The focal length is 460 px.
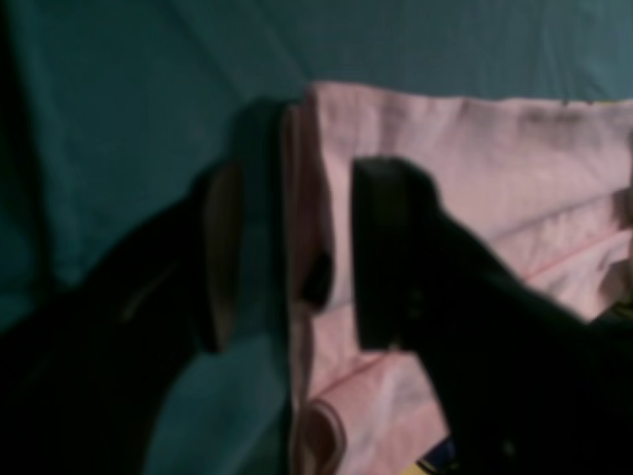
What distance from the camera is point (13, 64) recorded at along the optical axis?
0.11 m

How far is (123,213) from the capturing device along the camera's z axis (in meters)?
0.14

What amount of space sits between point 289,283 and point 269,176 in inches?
1.82

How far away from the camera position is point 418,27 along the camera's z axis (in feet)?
0.68

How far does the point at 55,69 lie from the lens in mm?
114

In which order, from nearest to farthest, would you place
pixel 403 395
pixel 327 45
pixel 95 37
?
pixel 95 37, pixel 327 45, pixel 403 395

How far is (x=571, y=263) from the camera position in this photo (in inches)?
14.82

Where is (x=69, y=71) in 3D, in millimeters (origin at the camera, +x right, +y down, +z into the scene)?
(-64, -43, 116)

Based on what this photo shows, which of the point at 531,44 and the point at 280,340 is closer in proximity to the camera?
the point at 280,340

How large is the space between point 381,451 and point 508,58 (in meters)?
0.24

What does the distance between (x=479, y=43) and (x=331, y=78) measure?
11.1 cm

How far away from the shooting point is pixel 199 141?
14.9cm

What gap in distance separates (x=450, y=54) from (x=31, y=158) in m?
0.20

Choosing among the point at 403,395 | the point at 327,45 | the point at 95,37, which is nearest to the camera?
the point at 95,37

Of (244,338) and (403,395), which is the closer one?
(244,338)

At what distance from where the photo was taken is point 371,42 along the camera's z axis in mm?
192

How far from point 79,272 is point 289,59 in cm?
10.2

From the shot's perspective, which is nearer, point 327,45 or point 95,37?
point 95,37

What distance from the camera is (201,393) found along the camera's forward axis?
173 millimetres

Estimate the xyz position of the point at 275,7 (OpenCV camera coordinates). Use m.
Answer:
(-0.014, -0.081, 0.158)

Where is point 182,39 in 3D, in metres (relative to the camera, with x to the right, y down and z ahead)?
(-0.041, -0.060, 0.137)

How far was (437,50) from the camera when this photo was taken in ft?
0.73

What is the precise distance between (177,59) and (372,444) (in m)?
0.21
